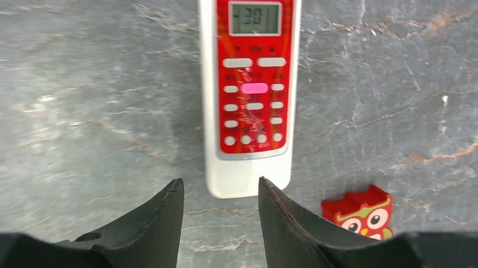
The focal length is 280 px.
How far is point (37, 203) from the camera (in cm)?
16.1
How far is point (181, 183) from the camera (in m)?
0.139
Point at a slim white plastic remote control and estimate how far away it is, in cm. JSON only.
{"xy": [249, 28], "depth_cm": 14.0}
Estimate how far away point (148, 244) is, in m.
0.078
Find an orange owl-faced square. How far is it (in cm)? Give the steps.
Pixel: (360, 212)
Edges: (322, 213), (391, 212)
Span in pixels = sqrt((391 - 322)^2 + (213 - 212)^2) = 69 px
True span: about 5.0 cm
Distance = focal length * true span / span in pixels = 280 * 5.0 / 69 = 20.3 cm
